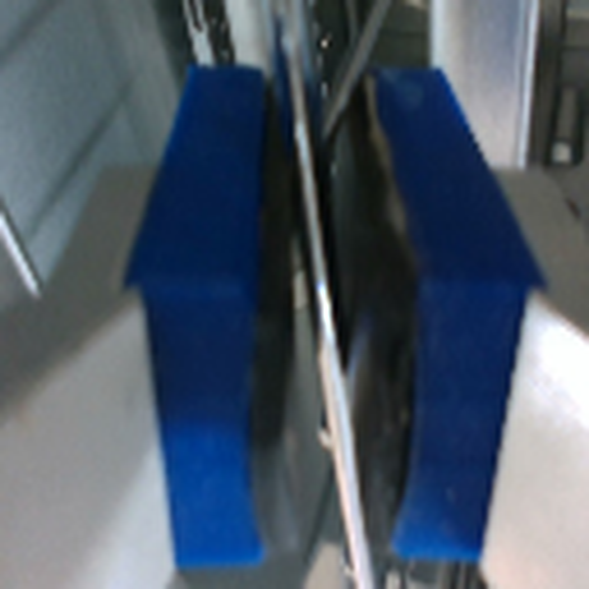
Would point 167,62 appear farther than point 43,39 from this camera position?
Yes

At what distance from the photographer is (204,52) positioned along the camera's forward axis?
0.17m

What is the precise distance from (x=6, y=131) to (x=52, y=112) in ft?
0.04

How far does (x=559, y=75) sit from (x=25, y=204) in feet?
0.75

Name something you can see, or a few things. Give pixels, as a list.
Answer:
- oven tray handle [324, 347]

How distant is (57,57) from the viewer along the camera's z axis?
0.426ft

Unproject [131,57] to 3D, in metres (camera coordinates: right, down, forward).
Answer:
(-0.043, -0.046, 0.149)

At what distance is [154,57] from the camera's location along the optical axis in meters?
0.16

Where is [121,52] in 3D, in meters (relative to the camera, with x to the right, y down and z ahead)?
(-0.044, -0.046, 0.147)

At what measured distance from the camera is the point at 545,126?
23.9cm

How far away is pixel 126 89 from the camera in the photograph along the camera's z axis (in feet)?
0.49

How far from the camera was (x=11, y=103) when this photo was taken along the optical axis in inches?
4.75

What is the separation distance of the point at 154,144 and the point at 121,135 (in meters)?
0.01

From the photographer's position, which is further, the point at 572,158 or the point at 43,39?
the point at 572,158

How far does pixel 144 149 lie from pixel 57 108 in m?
0.03

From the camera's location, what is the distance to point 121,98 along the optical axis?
0.15 m

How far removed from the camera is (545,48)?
0.26 m

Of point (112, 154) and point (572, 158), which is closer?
point (112, 154)
